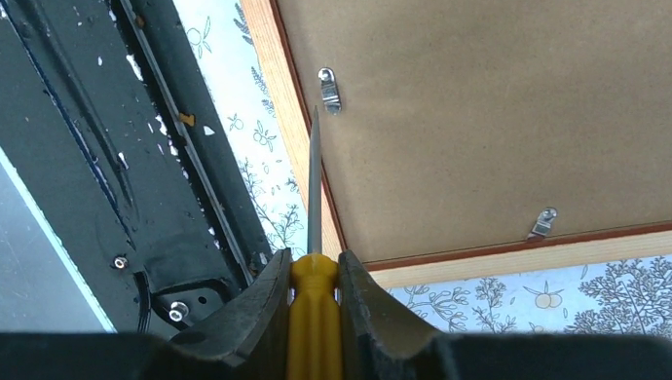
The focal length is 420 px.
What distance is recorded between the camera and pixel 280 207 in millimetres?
260

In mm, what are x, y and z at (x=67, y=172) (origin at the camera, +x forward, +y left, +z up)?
(267, 176, 11)

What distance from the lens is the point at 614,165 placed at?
8.44 inches

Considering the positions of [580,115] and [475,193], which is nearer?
[580,115]

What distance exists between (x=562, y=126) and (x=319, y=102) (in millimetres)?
120

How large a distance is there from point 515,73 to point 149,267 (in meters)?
0.26

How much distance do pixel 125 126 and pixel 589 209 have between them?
0.876 feet

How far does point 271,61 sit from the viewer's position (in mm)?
209

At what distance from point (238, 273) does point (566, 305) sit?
0.693 ft

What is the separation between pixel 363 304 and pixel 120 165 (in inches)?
8.95

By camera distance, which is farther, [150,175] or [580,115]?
[150,175]

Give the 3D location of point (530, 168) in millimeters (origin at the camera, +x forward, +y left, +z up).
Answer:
(220, -99, 11)

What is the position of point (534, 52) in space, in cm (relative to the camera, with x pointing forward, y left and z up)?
(20.0, -9.1, 6.3)

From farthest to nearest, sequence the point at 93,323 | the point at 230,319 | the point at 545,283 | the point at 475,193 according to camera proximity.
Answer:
the point at 93,323, the point at 545,283, the point at 475,193, the point at 230,319

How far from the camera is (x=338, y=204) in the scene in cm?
24.4

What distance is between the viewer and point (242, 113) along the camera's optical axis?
240 millimetres

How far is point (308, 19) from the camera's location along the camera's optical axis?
207 mm

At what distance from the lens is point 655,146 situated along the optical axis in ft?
0.68

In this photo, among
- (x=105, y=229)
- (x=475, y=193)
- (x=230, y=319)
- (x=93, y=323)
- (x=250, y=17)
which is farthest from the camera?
(x=93, y=323)

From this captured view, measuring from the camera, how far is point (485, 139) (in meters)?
0.22

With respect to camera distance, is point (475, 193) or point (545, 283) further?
point (545, 283)

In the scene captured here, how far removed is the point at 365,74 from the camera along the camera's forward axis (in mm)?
214

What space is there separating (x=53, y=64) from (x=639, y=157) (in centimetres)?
32.2
